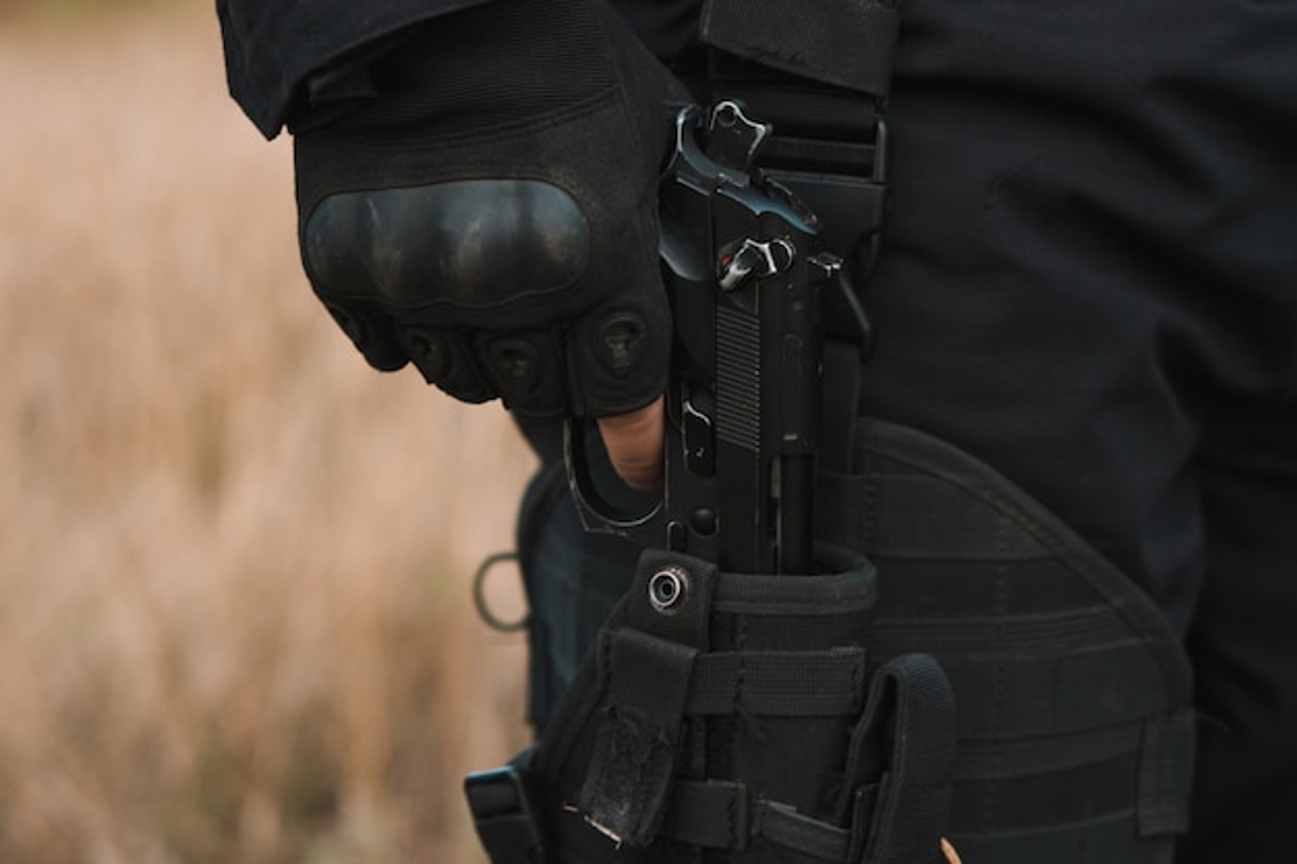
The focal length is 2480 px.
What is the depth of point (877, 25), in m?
0.703
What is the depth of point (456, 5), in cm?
65.1
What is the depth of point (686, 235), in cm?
70.2
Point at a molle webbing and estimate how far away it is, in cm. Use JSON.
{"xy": [1022, 657], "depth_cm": 73.6}
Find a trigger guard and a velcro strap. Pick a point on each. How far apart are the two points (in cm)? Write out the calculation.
Trigger guard: at (599, 502), depth ≈ 73.8 cm
Velcro strap: at (637, 736), depth ≈ 71.7 cm
Difference in the image plane ≈ 6.8 cm
Depth difference = 73.8 − 71.7 = 2.1 cm
Total distance = √(difference in the image plane² + depth difference²) = √(6.8² + 2.1²) = 7.1 cm
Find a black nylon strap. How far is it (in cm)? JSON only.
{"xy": [777, 682], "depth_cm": 71.2}
